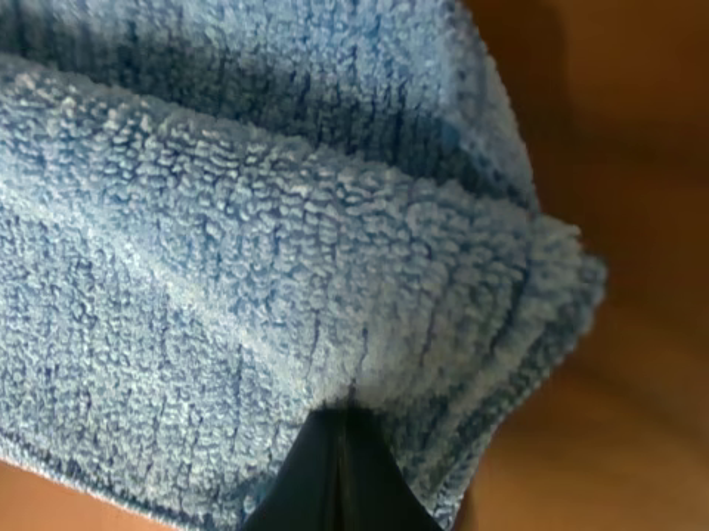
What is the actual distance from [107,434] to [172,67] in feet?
0.28

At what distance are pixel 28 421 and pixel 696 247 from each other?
145 millimetres

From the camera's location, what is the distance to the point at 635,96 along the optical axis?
6.8 centimetres

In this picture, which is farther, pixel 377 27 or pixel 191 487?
pixel 191 487

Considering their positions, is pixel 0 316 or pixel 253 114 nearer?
pixel 253 114

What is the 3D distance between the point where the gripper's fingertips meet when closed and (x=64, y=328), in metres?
0.06

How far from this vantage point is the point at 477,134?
7.3cm

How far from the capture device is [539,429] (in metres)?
0.09

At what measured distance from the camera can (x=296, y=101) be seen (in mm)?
81

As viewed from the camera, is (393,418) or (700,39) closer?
(700,39)

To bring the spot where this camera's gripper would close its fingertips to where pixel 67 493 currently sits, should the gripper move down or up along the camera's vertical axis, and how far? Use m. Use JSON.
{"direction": "down", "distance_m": 0.029}

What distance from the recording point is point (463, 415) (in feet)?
0.28

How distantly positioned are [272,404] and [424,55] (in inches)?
2.76

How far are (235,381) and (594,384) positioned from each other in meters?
0.07

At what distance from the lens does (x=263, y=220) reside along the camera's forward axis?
8.0cm

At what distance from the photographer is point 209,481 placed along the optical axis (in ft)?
0.36

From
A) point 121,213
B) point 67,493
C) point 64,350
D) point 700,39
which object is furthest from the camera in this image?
point 67,493

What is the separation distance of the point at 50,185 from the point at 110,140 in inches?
0.63

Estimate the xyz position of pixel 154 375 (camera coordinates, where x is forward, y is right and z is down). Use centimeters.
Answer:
(10.2, -4.3, 2.4)

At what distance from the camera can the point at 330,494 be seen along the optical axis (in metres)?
0.06

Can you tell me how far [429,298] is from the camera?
0.08 metres

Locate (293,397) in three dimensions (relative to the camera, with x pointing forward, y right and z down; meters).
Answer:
(0.094, -0.012, 0.026)

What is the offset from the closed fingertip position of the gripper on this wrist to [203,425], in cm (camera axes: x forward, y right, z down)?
(0.8, -2.8, 0.1)

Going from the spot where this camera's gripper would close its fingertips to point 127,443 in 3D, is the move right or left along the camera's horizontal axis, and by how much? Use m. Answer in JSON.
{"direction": "left", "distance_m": 0.049}

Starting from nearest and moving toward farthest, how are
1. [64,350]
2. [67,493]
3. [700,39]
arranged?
[700,39] < [64,350] < [67,493]

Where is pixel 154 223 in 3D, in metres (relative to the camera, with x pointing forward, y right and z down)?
(0.084, -0.036, -0.008)
